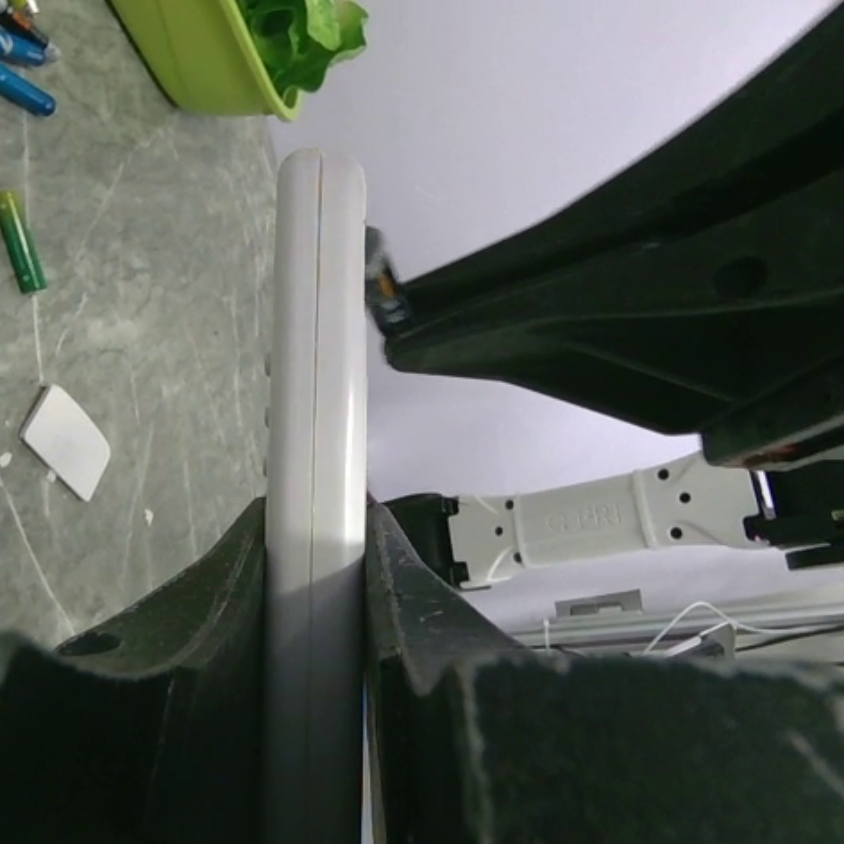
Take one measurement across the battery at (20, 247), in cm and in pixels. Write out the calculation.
Physical size ≈ 4.3 cm
Opposite edges: (3, 192), (35, 292)
Apparent size = √((35 − 3)² + (292 − 192)²) = 105 px
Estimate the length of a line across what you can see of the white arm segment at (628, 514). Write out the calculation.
Physical size ≈ 18.9 cm
Opposite edges: (451, 539), (755, 497)
Apparent size = √((755 − 451)² + (539 − 497)²) = 307 px
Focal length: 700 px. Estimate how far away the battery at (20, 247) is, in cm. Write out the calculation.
Distance = focal length × physical size / apparent size = 700 × 4.3 / 105 = 28.7 cm
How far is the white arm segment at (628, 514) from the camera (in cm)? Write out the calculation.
Distance = focal length × physical size / apparent size = 700 × 18.9 / 307 = 43.1 cm
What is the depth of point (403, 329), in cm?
16.2
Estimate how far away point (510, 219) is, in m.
0.741
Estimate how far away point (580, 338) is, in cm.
15.3
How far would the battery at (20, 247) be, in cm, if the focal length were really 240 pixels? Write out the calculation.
Distance = focal length × physical size / apparent size = 240 × 4.3 / 105 = 9.8 cm
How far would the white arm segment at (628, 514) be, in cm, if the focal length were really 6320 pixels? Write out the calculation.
Distance = focal length × physical size / apparent size = 6320 × 18.9 / 307 = 389.1 cm
